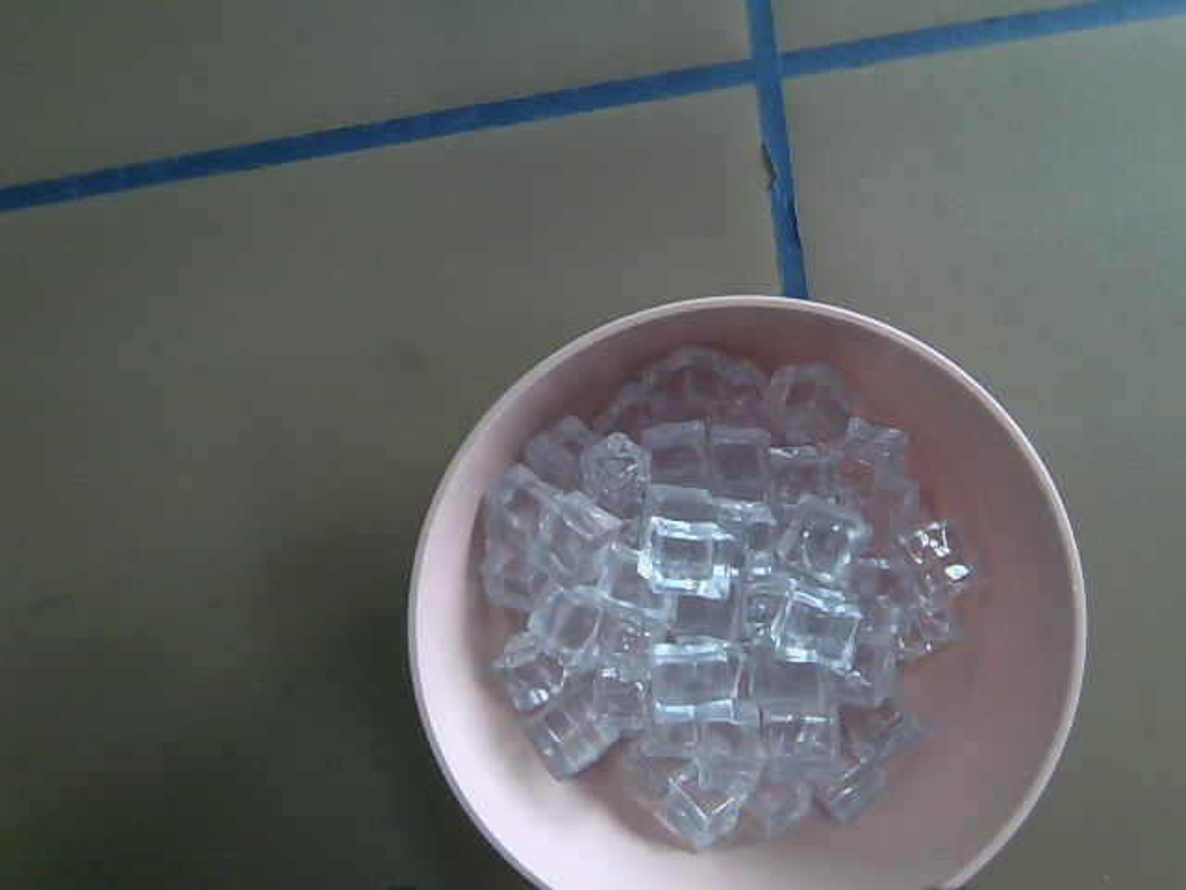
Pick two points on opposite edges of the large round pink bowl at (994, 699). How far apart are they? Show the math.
True size: about 20.0 cm
Edges: (412, 593), (1083, 593)
Size in the image = 1083 - 412 = 671 px
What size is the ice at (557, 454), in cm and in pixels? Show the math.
True size: about 2.6 cm
Edges: (545, 480), (576, 417)
Size in the image = sqrt((576 - 545)^2 + (480 - 417)^2) = 70 px
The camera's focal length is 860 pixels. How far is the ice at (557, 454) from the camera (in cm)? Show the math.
Depth = focal length * true size / size in the image = 860 * 2.6 / 70 = 31.9 cm
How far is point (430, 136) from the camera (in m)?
0.351
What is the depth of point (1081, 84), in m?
0.337
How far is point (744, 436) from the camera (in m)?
0.304
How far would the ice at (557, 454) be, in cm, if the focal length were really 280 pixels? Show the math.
Depth = focal length * true size / size in the image = 280 * 2.6 / 70 = 10.4 cm
